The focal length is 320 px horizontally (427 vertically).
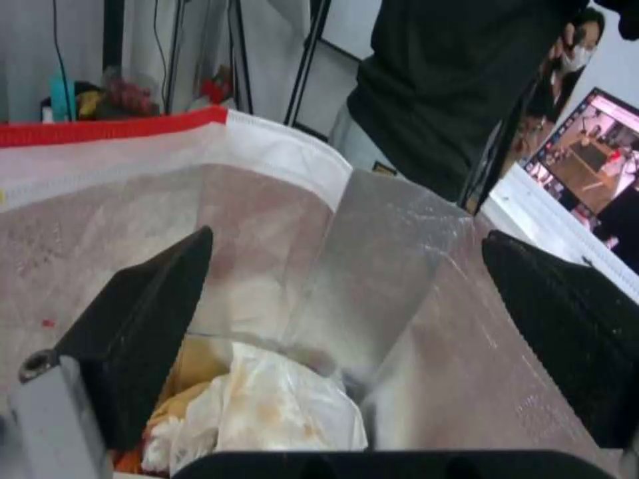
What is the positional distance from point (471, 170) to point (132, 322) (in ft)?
2.673

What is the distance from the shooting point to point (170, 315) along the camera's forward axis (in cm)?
8.6

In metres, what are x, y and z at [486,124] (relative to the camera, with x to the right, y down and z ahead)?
(0.366, -0.197, 0.721)

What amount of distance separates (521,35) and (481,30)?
0.257 ft

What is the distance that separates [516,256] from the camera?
0.099 metres

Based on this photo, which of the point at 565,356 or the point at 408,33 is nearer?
the point at 565,356

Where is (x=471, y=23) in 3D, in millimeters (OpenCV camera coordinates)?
(293, -322, 632)

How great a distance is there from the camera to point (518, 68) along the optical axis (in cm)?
66.2

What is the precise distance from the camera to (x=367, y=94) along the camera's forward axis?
762 mm

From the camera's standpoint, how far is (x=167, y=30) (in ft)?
4.646

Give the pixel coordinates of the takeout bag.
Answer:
(400,266)

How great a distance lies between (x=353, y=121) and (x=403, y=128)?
0.123 meters

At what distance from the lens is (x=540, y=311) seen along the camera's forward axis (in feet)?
0.292

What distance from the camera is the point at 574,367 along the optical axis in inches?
3.08

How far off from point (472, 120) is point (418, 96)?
13.1 centimetres

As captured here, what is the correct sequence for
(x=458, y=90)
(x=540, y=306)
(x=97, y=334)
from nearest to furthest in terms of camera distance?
(x=97, y=334) < (x=540, y=306) < (x=458, y=90)

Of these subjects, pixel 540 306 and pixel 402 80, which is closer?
pixel 540 306

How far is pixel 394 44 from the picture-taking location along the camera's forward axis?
2.319ft
